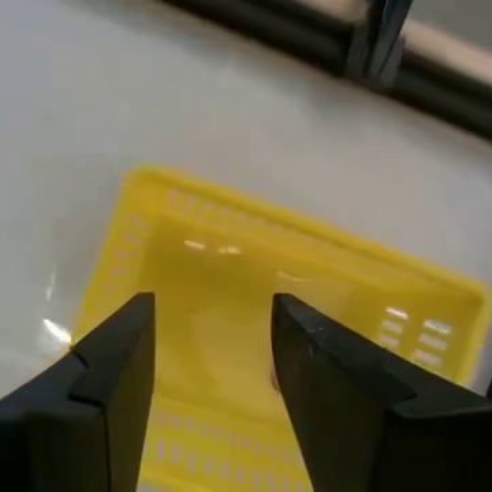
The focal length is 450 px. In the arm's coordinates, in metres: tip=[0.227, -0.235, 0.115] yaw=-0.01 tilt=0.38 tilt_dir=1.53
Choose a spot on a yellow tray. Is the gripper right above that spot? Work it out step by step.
Yellow tray: at (209, 248)
Where the gripper would land: (201, 287)
Error right in the image ≈ 0.004 m
Error up in the image ≈ 0.020 m
Image right, in the arm's axes = (cos(yaw), sin(yaw)) = (cos(-0.01), sin(-0.01)) = (1.000, -0.010)
Image up, in the arm's axes = (-sin(yaw), cos(yaw)) = (0.010, 1.000)
Move = error right * image right + error up * image up = 0.004 * (1.000, -0.010) + 0.020 * (0.010, 1.000) = (0.004, 0.020) m
New position = tip + move = (0.227, -0.235) + (0.004, 0.020) = (0.231, -0.215) m
Distance to move = sqrt(0.004^2 + 0.020^2) = 0.02040 m
Lined up (within 0.02 m)? 0.02040 >= 0.02, so no
